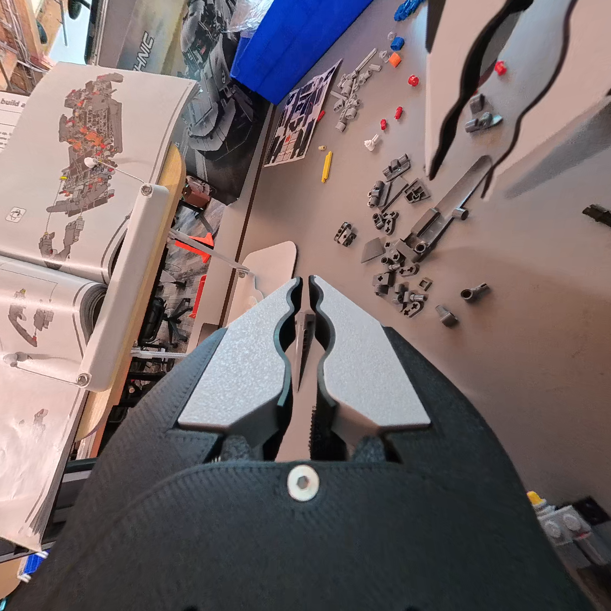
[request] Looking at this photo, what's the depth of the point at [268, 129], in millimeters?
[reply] 558mm
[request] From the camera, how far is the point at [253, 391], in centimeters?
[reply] 7.2cm
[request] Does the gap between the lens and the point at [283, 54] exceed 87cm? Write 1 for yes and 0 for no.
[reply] 0
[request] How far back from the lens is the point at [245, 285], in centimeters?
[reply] 42.7cm
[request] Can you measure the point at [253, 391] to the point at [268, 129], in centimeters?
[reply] 63.8cm
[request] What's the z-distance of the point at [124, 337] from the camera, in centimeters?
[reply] 25.6cm
